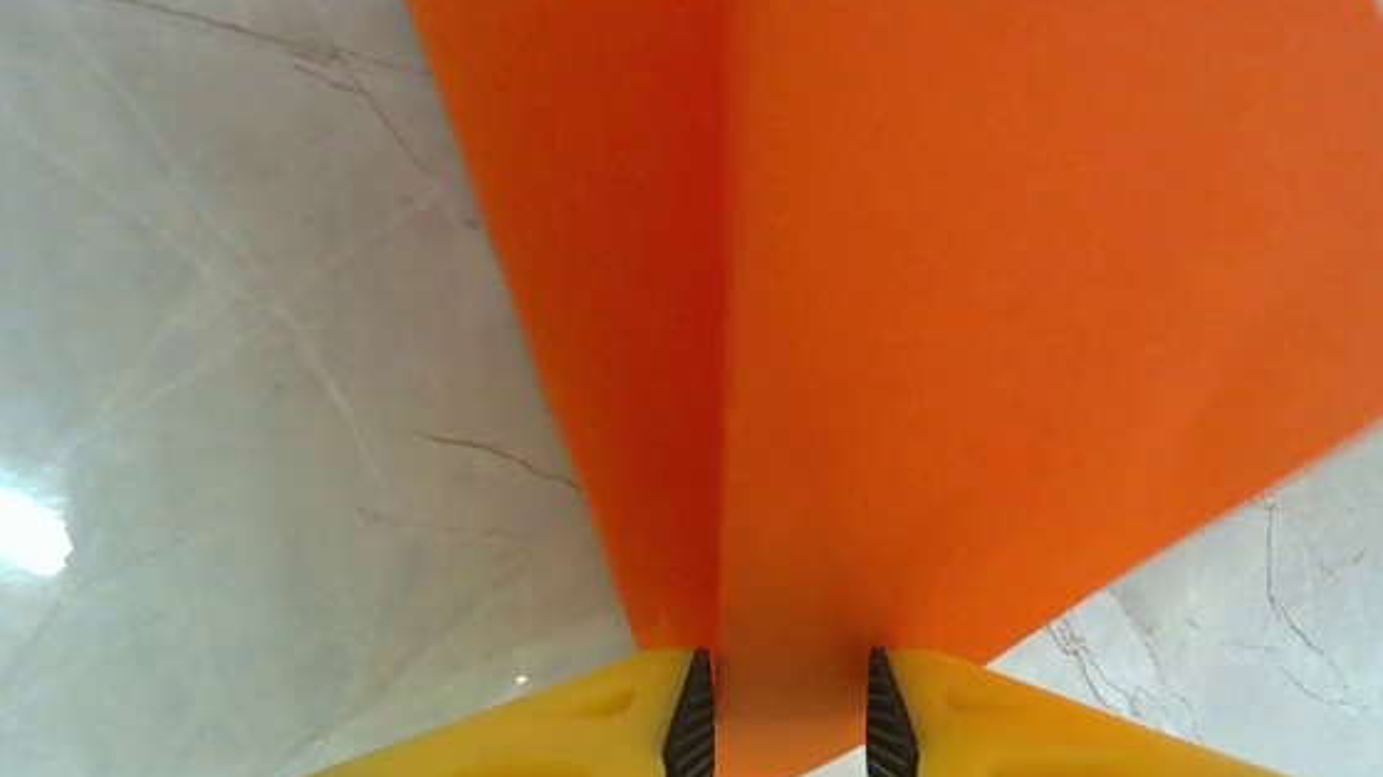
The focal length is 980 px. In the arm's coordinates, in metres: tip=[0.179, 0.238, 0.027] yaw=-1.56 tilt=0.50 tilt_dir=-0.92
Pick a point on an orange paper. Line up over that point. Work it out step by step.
Orange paper: at (973, 194)
Going straight down, the gripper lands at: (734, 629)
Gap right in the picture ≈ 0.030 m
Gap up in the picture ≈ 0.047 m
Picture right, in the arm's axes = (cos(yaw), sin(yaw)) = (cos(-1.56), sin(-1.56)) = (0.011, -1.000)
Picture up, in the arm's axes = (-sin(yaw), cos(yaw)) = (1.000, 0.011)
Move = gap right · picture right + gap up · picture up = 0.030 · (0.011, -1.000) + 0.047 · (1.000, 0.011) = (0.047, -0.029) m
Target = tip + move = (0.179, 0.238) + (0.047, -0.029) = (0.226, 0.209) m
Distance to move = √(0.047² + (-0.029)²) = 0.055 m
Lined up before the move (within 0.02 m)? 0.055 ≥ 0.02, so no
